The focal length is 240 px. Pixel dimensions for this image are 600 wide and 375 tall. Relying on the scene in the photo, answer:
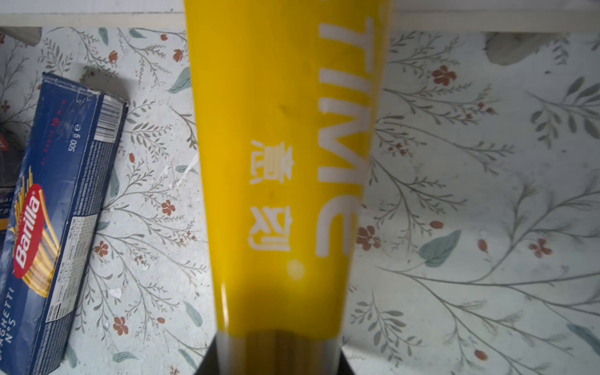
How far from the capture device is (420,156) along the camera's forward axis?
7.31 inches

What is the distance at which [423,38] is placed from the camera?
183 millimetres

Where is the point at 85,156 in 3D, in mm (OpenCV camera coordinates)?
(-192, -26, 191)

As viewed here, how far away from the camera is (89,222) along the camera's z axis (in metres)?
0.211

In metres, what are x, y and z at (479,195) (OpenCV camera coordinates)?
(0.125, 0.004, 0.182)

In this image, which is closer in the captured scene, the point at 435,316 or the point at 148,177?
the point at 435,316

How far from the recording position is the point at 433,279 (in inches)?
7.36

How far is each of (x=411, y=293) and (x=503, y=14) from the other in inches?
6.56

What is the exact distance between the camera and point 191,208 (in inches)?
8.29

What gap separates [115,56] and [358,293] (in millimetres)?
312

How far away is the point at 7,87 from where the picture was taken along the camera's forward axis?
0.783 ft

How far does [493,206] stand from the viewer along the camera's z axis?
181 mm

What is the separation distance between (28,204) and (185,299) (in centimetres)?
16.3

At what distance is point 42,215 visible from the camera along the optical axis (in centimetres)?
18.7

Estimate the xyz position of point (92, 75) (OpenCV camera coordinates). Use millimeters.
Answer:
(-221, -112, 222)

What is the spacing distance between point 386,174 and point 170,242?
19.8cm

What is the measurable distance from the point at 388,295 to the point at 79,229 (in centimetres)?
27.6

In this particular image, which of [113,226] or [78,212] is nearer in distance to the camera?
[78,212]

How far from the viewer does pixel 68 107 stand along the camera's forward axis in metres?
0.185

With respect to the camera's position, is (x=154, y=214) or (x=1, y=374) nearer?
(x=154, y=214)
